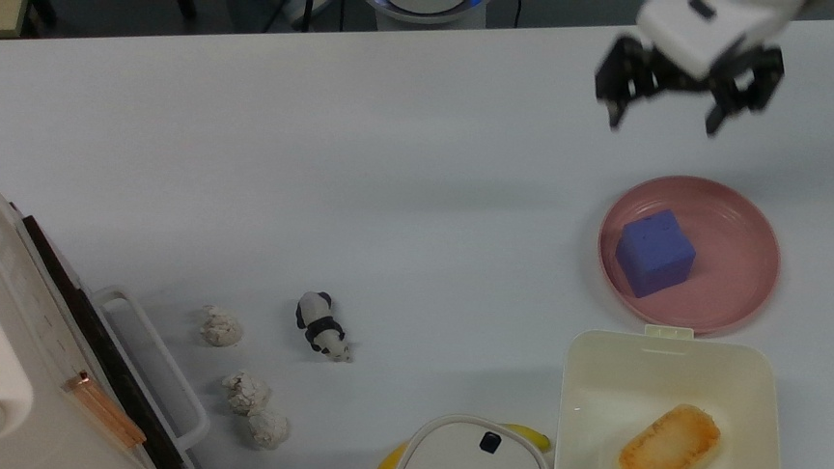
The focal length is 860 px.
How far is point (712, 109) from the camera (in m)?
0.787
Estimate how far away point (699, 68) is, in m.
0.593
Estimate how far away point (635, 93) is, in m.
0.734
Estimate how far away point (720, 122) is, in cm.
77.7
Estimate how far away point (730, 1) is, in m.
0.585
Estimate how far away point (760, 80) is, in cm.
71.7
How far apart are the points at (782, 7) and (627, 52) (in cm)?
13.3
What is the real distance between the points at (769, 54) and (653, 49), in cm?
10.0
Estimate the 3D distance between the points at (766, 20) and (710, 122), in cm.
20.0
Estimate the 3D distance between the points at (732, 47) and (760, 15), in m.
0.028
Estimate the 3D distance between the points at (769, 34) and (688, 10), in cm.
7.3
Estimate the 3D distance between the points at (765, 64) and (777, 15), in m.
0.116
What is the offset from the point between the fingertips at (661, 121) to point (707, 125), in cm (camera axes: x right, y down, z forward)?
4.3, 0.4, 0.3
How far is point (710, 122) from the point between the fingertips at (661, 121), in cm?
4.5
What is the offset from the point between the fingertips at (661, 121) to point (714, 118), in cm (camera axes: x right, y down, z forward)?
4.6, 0.1, -1.3
